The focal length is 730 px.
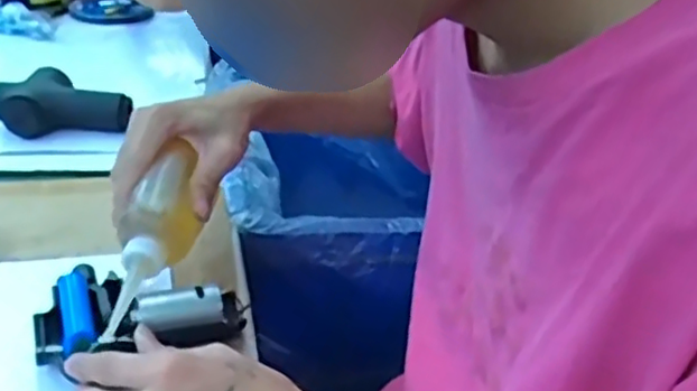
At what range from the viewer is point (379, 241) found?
683mm

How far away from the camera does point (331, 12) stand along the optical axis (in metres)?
0.325

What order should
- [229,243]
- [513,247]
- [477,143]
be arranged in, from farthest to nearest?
[229,243] > [477,143] > [513,247]

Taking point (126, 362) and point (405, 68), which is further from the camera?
point (405, 68)

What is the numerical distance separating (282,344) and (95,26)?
0.654 meters

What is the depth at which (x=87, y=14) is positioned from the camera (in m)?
1.149

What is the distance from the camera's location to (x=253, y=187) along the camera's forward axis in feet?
2.434

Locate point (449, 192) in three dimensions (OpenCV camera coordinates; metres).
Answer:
(0.076, -0.002, 0.545)

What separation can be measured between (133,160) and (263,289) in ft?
0.630

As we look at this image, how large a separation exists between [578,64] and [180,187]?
1.116 feet

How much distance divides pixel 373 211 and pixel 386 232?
0.402 metres

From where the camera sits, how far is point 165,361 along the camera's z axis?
405 mm

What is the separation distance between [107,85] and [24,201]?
411 millimetres

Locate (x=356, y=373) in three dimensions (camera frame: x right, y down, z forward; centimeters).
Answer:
(0.9, 19.0, 77.3)

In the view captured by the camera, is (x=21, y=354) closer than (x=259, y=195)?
Yes

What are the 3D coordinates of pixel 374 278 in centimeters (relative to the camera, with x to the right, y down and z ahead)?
(2.5, 7.9, 69.3)

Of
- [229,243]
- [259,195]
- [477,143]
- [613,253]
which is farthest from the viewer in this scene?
[259,195]

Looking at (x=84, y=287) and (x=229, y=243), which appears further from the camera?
(x=229, y=243)

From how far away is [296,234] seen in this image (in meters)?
0.666

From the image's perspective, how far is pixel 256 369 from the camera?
0.427 metres

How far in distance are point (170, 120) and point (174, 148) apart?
0.072 feet

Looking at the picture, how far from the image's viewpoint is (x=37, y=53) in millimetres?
1060

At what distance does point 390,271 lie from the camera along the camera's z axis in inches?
27.70
